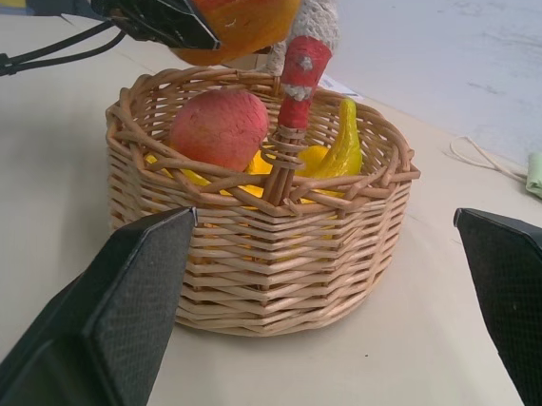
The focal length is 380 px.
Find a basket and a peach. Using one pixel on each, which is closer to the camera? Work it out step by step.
Basket: pixel (288, 267), depth: about 18.0 cm
Peach: pixel (221, 128), depth: about 22.7 cm
Depths: 18.0 < 22.7
Answer: basket
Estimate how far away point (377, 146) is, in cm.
29.4
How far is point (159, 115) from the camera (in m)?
0.269
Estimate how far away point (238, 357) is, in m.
0.200
